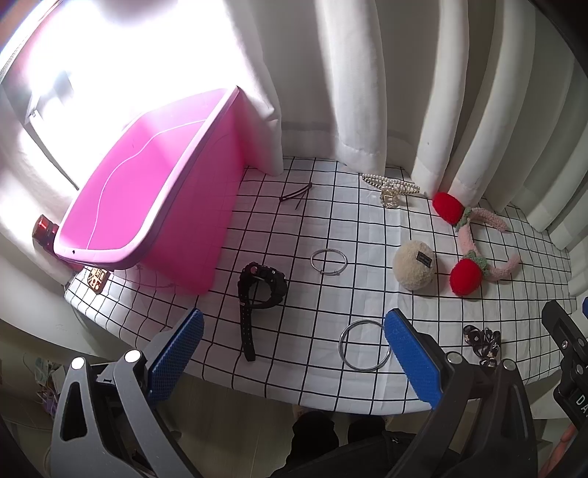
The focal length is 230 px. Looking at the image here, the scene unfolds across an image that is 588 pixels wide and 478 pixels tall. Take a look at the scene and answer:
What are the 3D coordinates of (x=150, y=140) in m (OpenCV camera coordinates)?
(-0.321, -0.238, 0.387)

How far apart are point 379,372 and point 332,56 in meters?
0.448

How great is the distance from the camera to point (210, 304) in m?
0.327

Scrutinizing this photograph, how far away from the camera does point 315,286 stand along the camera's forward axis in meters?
0.326

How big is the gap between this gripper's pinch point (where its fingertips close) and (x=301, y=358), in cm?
18.6

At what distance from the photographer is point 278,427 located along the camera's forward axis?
2.289ft

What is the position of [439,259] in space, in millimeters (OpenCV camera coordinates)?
(243, 21, 321)

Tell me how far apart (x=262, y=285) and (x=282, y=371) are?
0.428 feet

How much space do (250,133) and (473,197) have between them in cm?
43.6

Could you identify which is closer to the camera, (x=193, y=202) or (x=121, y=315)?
(x=193, y=202)

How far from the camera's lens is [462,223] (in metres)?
0.313

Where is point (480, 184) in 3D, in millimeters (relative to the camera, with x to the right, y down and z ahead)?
(329, -110, 286)

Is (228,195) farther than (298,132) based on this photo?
No

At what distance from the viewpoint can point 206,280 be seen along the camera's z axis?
32.0cm

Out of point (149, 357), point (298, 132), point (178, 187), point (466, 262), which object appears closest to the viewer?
point (149, 357)

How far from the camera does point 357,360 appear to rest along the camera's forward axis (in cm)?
26.7

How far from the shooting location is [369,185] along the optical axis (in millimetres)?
408

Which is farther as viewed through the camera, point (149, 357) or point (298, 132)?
point (298, 132)

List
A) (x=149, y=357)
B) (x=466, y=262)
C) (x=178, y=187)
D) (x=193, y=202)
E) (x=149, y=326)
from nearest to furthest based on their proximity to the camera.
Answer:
(x=149, y=357)
(x=178, y=187)
(x=193, y=202)
(x=466, y=262)
(x=149, y=326)

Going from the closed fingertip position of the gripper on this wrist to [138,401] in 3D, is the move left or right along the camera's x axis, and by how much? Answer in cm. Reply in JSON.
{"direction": "left", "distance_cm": 4.6}

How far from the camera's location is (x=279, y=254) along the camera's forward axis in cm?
35.8

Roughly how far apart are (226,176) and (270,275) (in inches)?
7.60

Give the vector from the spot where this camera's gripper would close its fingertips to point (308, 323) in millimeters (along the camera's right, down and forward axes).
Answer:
(20, 71, 170)

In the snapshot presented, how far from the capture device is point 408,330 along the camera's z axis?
84 mm

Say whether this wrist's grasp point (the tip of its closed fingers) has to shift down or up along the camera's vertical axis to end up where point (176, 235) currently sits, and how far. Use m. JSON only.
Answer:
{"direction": "up", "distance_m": 0.048}

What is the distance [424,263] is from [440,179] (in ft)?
0.581

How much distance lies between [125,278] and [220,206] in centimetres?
25.8
